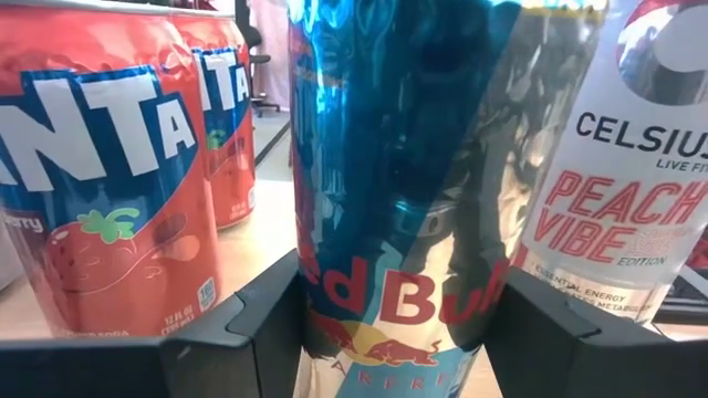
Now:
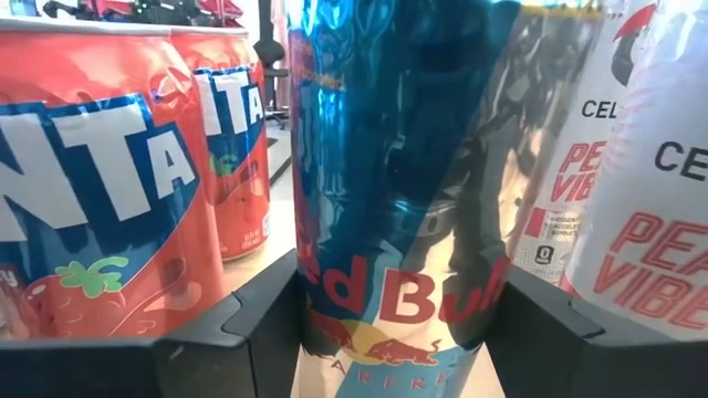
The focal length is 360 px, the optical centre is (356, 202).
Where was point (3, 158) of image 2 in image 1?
[39, 118]
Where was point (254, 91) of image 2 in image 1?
[241, 71]
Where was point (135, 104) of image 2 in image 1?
[147, 74]
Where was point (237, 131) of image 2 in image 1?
[225, 107]
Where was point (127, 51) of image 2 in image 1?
[136, 28]
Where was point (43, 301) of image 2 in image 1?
[66, 245]
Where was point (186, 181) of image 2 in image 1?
[188, 145]
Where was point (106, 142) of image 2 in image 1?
[123, 105]
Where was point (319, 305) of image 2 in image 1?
on the gripper
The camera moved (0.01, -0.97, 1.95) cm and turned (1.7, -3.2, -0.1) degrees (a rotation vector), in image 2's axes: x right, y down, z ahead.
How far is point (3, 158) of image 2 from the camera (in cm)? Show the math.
In image 1: (39, 118)
Lens distortion: small
Corrected for the turn = (39, 118) rotated by (-1.7, 3.2, 0.1) degrees = (75, 132)
Shift in x = 75 − 3 = 72 px
Pixels from centre = 75 − 356 = -281 px
Depth = (focal length × move right − pixels from centre × move ahead) / shift = (360 × 0.01 − (-281) × 1.95) / 72 = (3.6 − (-547.95)) / 72 = 551.55 / 72 = 7.7 cm
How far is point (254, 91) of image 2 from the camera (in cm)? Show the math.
In image 1: (241, 71)
Lens distortion: small
Corrected for the turn = (241, 71) rotated by (-1.7, 3.2, 0.1) degrees = (264, 85)
Shift in x = 264 − 254 = 10 px
Pixels from centre = 264 − 356 = -92 px
Depth = (focal length × move right − pixels from centre × move ahead) / shift = (360 × 0.01 − (-92) × 1.95) / 10 = (3.6 − (-179.4)) / 10 = 183 / 10 = 18.3 cm
